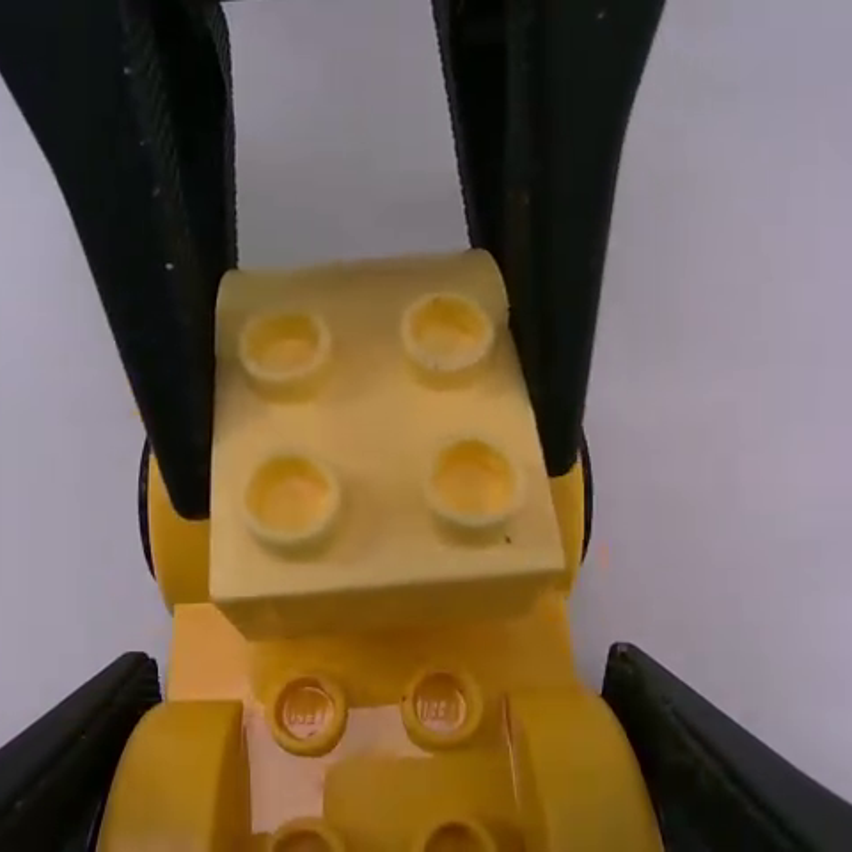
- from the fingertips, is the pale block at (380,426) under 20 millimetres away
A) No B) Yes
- A
